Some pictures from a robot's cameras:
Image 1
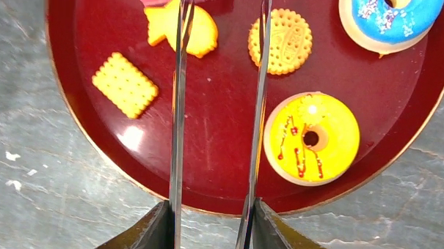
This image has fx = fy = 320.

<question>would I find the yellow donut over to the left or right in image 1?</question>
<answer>Right.</answer>
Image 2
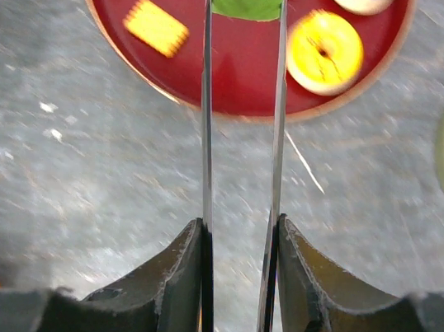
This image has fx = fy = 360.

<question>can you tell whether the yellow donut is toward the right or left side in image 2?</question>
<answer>Right.</answer>
